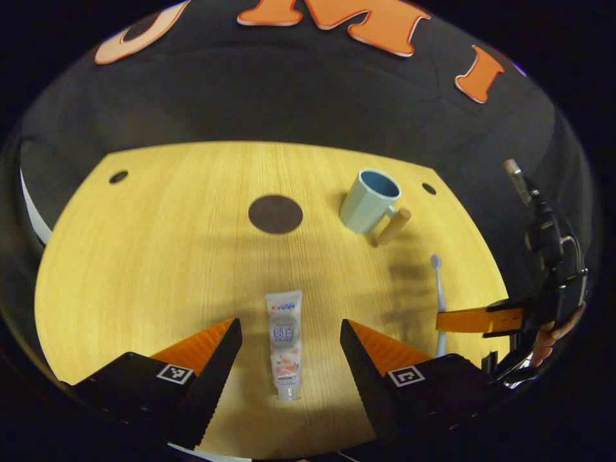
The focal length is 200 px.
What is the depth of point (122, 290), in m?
0.20
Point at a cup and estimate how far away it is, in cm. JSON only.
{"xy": [367, 200], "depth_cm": 27.0}
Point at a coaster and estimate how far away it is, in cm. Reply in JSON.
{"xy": [274, 213], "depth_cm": 32.2}
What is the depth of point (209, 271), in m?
0.24
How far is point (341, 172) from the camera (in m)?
0.43
